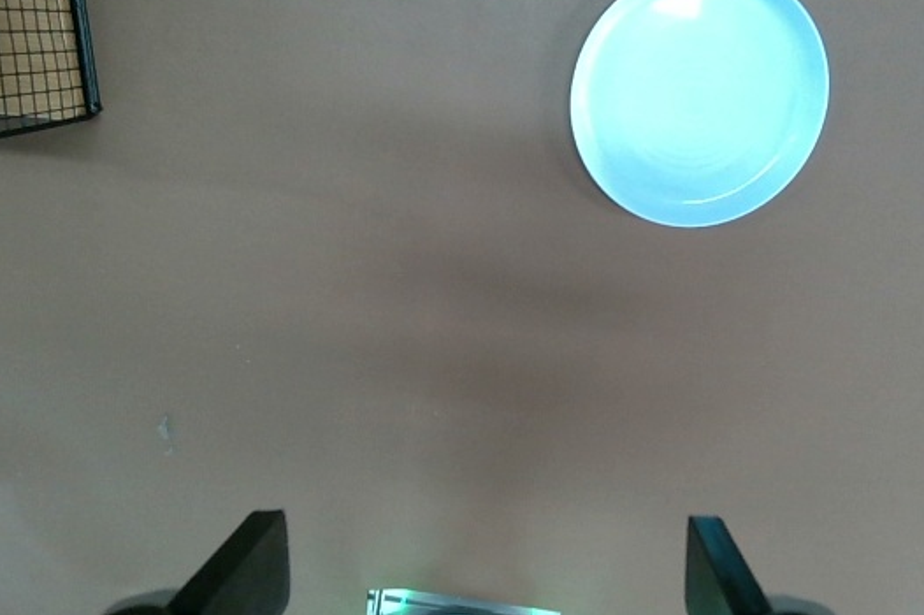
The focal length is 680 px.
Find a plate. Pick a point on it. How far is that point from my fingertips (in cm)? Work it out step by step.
Where the fingertips would meet: pixel (493, 533), depth ≈ 16.4 cm
Plate: pixel (700, 97), depth ≈ 50.3 cm
Ahead = object depth - fingertip depth = 50.3 - 16.4 = 33.9 cm
Right of the fingertips ≈ 13.1 cm
Down from the fingertips ≈ -19.9 cm
Straight-line distance = sqrt(ahead^2 + right^2 + down^2) = sqrt(33.9^2 + 13.1^2 + (-19.9)^2) = 41.4 cm
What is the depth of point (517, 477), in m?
0.629
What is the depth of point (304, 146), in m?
0.517
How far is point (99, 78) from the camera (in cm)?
49.9
